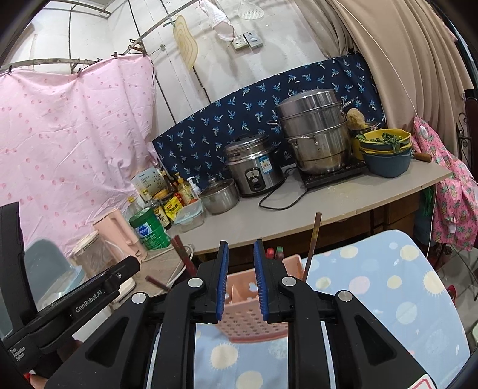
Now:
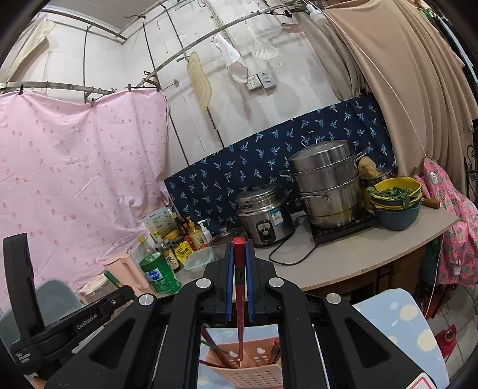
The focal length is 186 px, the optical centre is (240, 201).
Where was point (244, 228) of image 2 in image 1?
[233, 178]
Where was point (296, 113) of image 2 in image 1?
[283, 69]
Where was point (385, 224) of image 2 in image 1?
[376, 171]
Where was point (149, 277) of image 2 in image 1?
[139, 233]
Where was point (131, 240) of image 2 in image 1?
[120, 200]
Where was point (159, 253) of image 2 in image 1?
[148, 208]
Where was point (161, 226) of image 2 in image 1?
[150, 185]
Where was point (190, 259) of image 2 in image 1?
[180, 215]
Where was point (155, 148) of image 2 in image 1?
[142, 110]
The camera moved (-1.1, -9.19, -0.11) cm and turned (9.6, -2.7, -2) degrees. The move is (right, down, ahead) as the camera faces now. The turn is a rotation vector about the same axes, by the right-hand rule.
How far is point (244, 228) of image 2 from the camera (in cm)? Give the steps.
In image 1: (233, 178)
Lens distortion: small
Without the rotation = (233, 178) rotated by (-9.6, 2.7, 2) degrees = (242, 209)
Shift in y = 209 - 228 = -19 px
Pixels from centre = 209 - 201 = 8 px
Depth = (focal length * move down - pixels from centre * move ahead) / shift = (186 * (-9.19) - 8 * (-0.11)) / (-19) = (-1709.34 - (-0.88)) / (-19) = -1708.46 / (-19) = 89.9 cm
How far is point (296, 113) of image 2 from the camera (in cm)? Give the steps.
In image 1: (283, 69)
Lens distortion: too large to triangulate
Depth: about 100.2 cm
